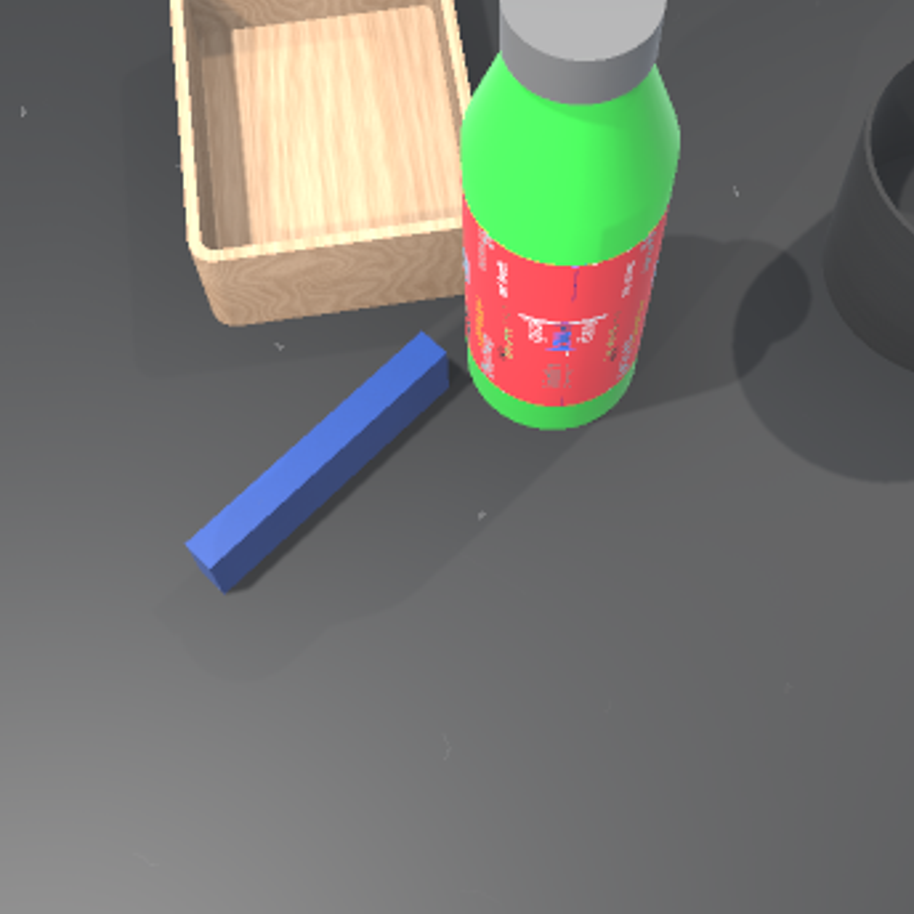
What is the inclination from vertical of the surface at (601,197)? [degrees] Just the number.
18
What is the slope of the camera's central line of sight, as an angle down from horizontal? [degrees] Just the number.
68
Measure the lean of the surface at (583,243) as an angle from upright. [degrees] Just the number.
0
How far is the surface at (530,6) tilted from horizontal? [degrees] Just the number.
0
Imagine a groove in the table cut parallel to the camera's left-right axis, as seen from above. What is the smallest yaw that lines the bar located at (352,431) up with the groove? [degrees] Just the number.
45
